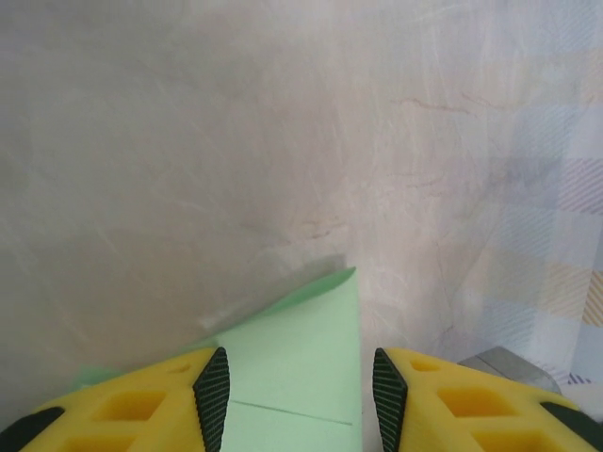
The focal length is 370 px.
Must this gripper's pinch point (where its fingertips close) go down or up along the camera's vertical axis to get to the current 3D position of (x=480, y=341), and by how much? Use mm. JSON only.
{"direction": "down", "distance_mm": 39}

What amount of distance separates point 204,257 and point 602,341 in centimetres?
71.5

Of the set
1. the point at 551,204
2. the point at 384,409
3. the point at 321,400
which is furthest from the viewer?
the point at 551,204

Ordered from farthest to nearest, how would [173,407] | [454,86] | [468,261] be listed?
[468,261] > [454,86] > [173,407]

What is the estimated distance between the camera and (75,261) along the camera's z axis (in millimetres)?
69

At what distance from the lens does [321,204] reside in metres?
0.11

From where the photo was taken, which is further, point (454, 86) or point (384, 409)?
point (454, 86)

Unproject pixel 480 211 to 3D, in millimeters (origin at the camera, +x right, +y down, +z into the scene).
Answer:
(99, -9, 199)

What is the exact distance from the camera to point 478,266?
21.2 cm

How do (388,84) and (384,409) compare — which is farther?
(388,84)

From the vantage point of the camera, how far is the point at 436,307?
0.18 m

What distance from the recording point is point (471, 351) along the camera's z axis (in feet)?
0.75

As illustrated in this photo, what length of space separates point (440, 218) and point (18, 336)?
156mm

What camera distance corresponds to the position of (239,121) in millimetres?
88

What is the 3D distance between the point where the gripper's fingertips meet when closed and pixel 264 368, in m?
0.02

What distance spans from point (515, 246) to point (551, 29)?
141mm

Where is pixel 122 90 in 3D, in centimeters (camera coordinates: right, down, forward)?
(-3.3, -2.6, 6.9)

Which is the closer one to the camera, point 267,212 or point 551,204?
point 267,212

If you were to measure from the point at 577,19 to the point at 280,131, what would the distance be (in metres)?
0.29

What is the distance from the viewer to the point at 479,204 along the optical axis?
0.20 meters

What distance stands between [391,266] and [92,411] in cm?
11.2

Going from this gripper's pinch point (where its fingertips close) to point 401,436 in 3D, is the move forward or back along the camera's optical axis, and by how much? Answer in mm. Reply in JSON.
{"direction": "back", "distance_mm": 21}

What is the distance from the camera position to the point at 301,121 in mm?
101

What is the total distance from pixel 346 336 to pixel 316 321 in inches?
0.78

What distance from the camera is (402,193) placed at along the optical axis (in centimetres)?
14.3

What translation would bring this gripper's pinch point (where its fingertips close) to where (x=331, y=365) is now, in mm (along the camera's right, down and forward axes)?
(11, 14, 37)

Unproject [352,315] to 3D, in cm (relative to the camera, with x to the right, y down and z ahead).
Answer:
(2.0, 3.2, 13.4)
